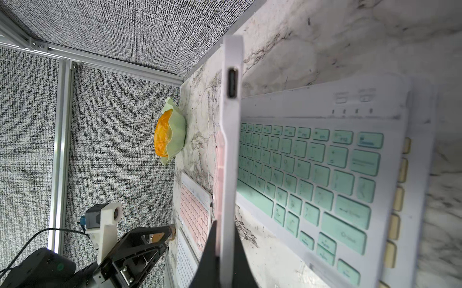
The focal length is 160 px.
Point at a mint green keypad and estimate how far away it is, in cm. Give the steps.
Pixel: (342, 179)
Edge pixels: (340, 192), (345, 173)
Span in the image = sqrt((345 - 340)^2 + (192 - 173)^2) = 20 px
True span: about 1.5 cm
Distance = focal length * true span / span in the image = 160 * 1.5 / 20 = 12.0 cm
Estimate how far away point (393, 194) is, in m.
0.105
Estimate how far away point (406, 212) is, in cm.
10.2
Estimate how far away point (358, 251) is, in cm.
11.5
